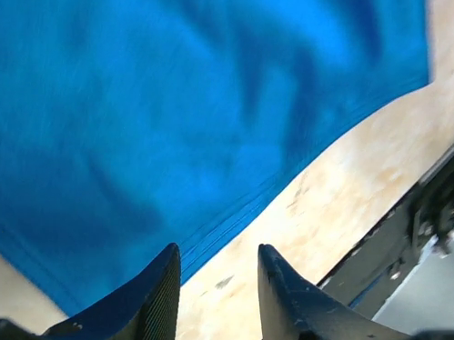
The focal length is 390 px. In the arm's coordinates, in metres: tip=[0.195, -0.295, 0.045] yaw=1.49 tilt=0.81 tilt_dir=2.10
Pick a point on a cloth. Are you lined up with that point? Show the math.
Cloth: at (109, 113)
Spot straight below the gripper: (164, 219)
Error right in the image ≈ -0.022 m
Error up in the image ≈ 0.050 m
Image right, in the arm's axes = (cos(yaw), sin(yaw)) = (cos(1.49), sin(1.49)) = (0.081, 0.997)
Image up, in the arm's axes = (-sin(yaw), cos(yaw)) = (-0.997, 0.081)
Move = error right · image right + error up · image up = -0.022 · (0.081, 0.997) + 0.050 · (-0.997, 0.081) = (-0.052, -0.018) m
Target = tip + move = (0.195, -0.295) + (-0.052, -0.018) = (0.143, -0.313) m
Distance to move = √((-0.052)² + (-0.018)²) = 0.055 m
Lined up (within 0.02 m)? 0.055 ≥ 0.02, so no
